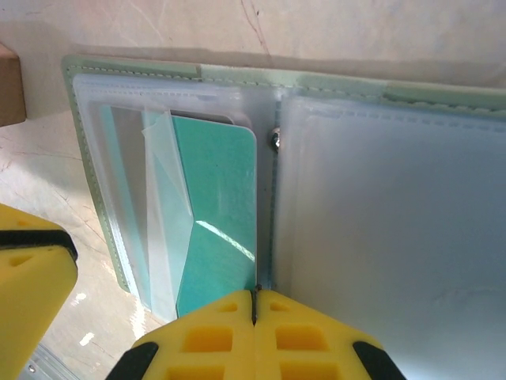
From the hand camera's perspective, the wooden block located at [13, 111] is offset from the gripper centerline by 46 mm up.
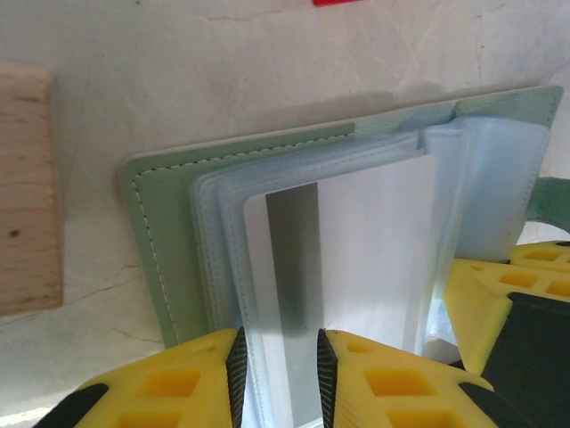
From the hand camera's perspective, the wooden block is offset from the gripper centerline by 52 mm up.
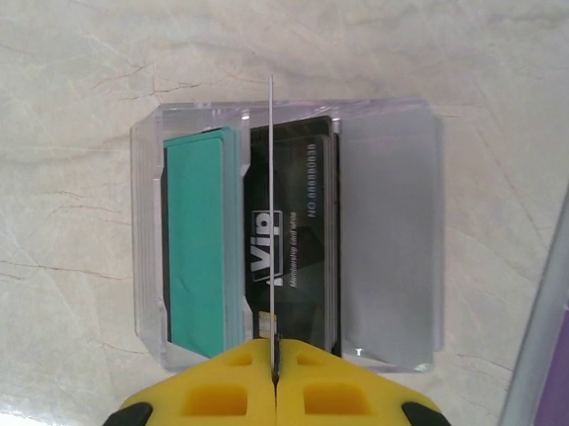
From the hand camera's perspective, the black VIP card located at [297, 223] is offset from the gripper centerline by 6 mm up.
